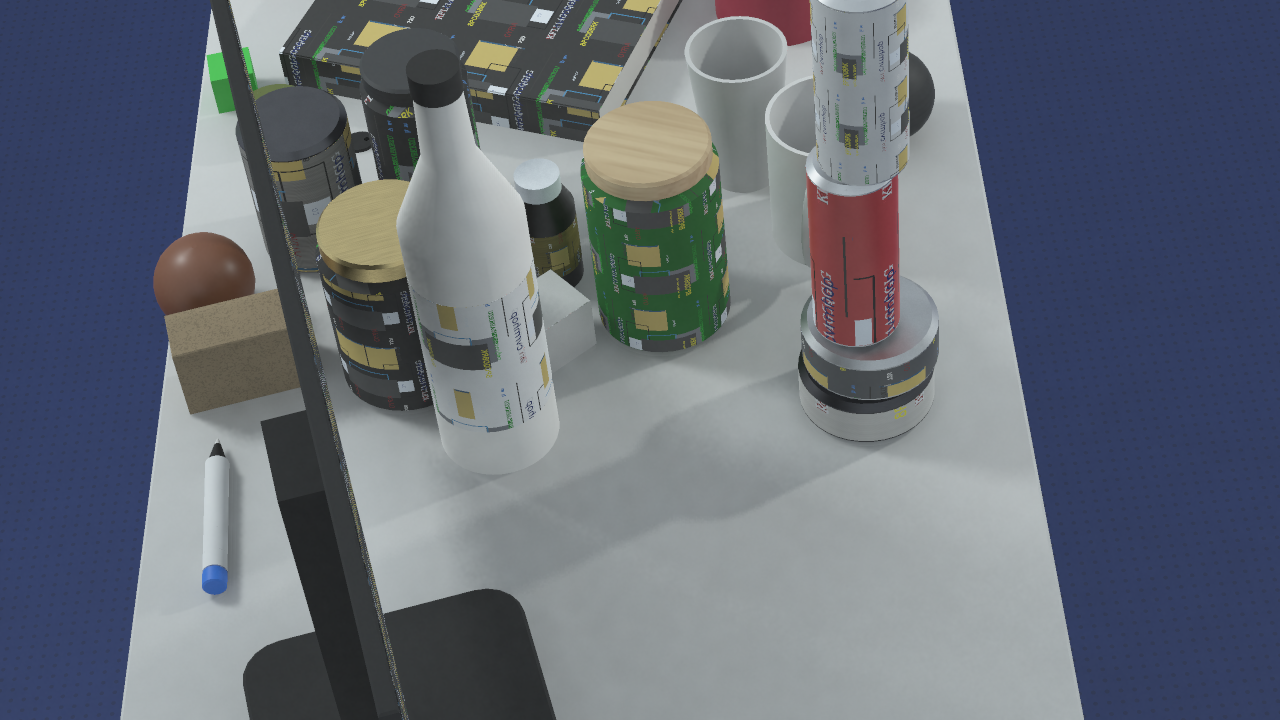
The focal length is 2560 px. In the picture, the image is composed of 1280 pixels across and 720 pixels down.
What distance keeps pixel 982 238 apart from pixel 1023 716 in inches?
15.25

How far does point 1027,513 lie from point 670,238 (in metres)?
0.275

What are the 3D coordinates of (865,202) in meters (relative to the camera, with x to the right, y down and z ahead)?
(0.129, -0.090, 1.461)

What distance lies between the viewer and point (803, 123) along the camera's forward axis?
1.707 meters

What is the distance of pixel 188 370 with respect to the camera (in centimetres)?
162.9

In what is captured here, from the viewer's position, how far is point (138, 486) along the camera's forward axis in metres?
2.725

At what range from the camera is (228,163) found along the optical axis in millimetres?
1824

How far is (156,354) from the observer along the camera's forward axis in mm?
2858

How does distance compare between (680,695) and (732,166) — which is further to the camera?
(732,166)

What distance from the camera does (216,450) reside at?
161.8 cm

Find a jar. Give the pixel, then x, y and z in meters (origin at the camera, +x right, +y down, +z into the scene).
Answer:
(656, 226), at (0.010, -0.082, 1.571)

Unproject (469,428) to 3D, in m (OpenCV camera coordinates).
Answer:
(-0.105, 0.042, 1.572)

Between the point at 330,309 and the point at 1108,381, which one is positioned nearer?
the point at 330,309

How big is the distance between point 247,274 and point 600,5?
0.354 m

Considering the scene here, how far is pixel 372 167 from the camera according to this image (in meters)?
1.808

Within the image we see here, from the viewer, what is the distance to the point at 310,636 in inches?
59.54

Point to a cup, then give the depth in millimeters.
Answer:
[737, 92], 1680 millimeters

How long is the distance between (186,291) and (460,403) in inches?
8.84

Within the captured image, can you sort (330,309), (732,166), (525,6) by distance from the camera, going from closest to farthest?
1. (330,309)
2. (732,166)
3. (525,6)
